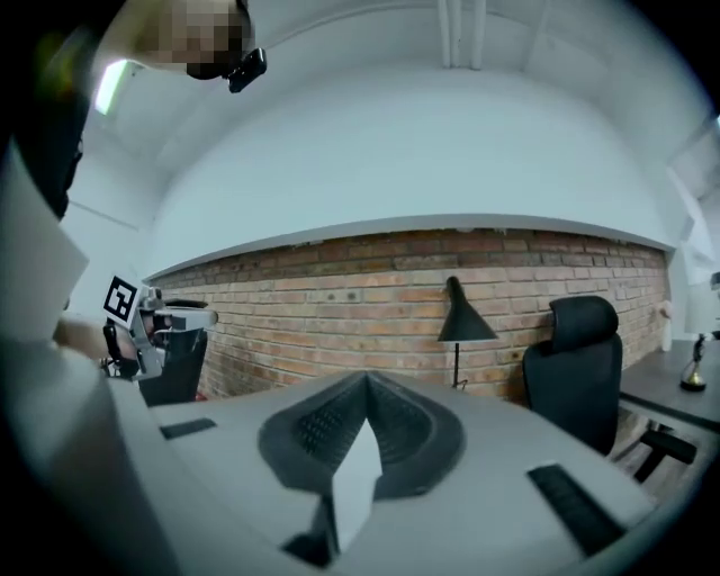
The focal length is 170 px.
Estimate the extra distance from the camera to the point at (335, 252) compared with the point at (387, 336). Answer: by 10.7 centimetres
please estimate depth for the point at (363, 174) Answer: 57.5 centimetres from the camera.
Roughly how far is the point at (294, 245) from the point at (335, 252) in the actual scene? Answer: Roughly 22.7 centimetres in a straight line.
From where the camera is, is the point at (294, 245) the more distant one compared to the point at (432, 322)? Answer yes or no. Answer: Yes.
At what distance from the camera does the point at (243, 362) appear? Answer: Estimated at 73.3 centimetres.
